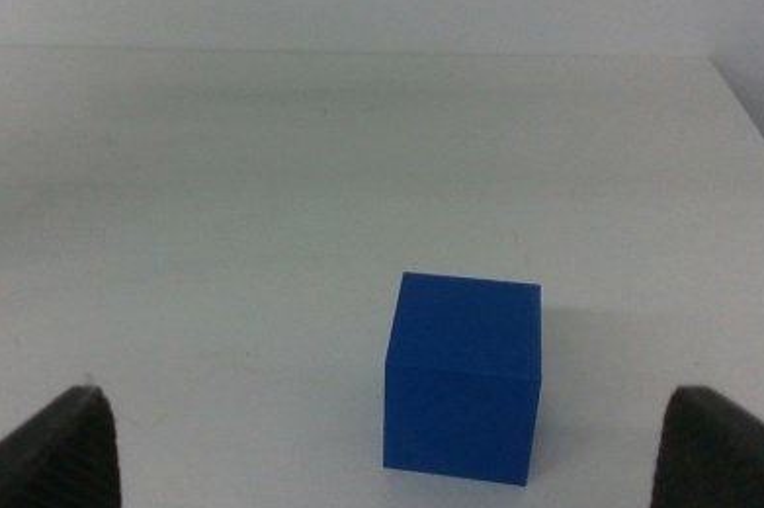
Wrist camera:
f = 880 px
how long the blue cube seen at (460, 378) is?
0.068 metres
